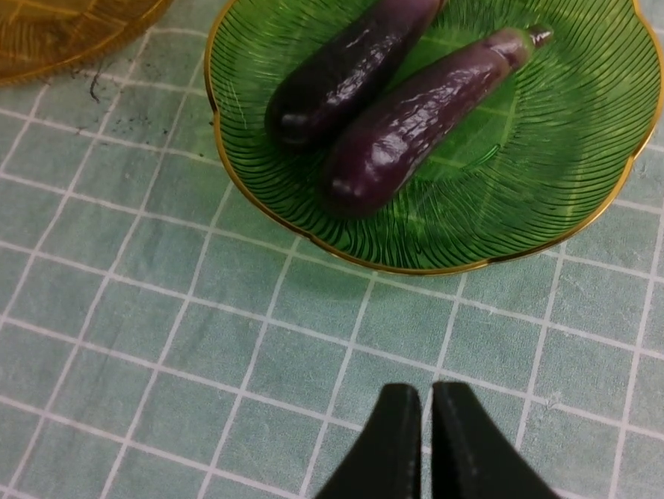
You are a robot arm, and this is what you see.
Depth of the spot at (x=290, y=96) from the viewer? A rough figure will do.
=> 38 centimeters
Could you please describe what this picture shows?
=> Two purple eggplants lie in a green, gold-rimmed glass dish on a grey-green surface with a white grid, with part of an amber dish at the upper left and dark gripper fingers at the bottom.
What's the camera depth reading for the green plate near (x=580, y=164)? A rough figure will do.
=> 37 centimeters
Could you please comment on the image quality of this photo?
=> The image is fairly clear, though slightly soft and grainy.
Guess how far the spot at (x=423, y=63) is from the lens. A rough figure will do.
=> 41 centimeters
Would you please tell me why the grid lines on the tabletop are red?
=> They are actually white, not red.
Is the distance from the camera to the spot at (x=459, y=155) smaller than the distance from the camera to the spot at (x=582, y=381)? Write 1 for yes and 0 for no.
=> 0
